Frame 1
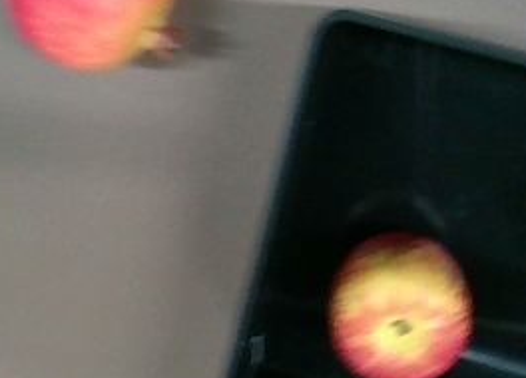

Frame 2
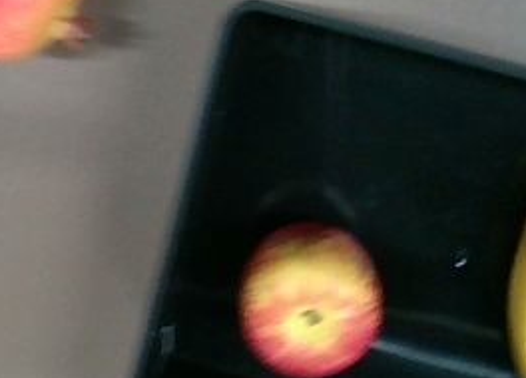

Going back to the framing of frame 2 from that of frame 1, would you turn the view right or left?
right
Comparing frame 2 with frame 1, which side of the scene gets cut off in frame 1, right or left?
right
